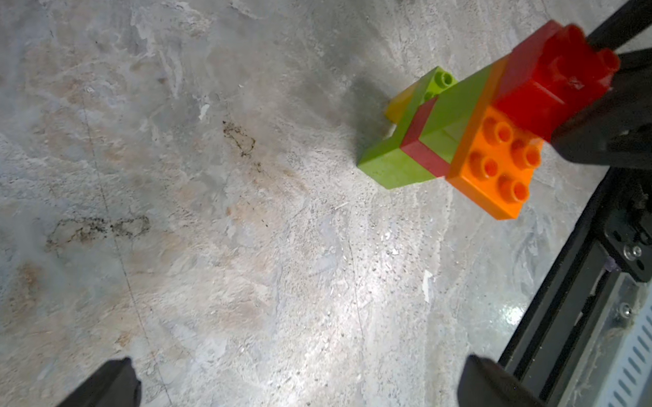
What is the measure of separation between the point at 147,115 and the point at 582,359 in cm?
39.1

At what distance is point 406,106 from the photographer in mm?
252

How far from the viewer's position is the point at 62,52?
0.656 ft

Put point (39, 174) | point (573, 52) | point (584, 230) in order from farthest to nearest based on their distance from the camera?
point (584, 230), point (39, 174), point (573, 52)

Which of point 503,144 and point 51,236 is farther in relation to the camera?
point 51,236

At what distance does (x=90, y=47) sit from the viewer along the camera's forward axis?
206 millimetres

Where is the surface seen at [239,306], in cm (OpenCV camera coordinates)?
(-5.8, 6.2, 22.9)

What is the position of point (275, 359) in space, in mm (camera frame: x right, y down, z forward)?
(-35, 95, 236)

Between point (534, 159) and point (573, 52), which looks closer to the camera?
point (573, 52)

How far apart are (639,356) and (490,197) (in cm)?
31.3

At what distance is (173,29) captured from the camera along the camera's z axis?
225 mm

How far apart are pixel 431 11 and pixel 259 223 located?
23.1cm

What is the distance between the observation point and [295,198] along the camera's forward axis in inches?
9.77

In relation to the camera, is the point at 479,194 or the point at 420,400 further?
the point at 420,400

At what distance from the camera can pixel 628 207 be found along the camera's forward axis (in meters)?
0.36

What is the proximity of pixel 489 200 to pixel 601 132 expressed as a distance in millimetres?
45

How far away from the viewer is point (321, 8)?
268mm

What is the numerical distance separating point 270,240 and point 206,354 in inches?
3.03

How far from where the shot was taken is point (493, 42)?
32.8 cm

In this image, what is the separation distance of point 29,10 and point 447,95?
0.850 feet

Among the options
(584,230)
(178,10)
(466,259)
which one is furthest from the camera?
(584,230)

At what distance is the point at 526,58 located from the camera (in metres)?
0.15

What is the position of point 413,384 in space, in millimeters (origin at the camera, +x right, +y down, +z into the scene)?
(62, 122, 271)
